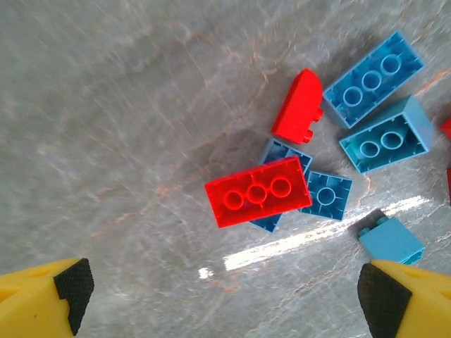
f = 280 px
Q: Imagine looking back at the camera from the far side of the scene. Would the red brick at (256, 191) be on your left or right compared to the loose bricks at (385, 141)?
A: right
Q: If a robot that mixes up left and right were told to grab the one on the left in this view, which of the loose bricks at (385, 141) or the red brick at (256, 191) would it grab?
A: the loose bricks
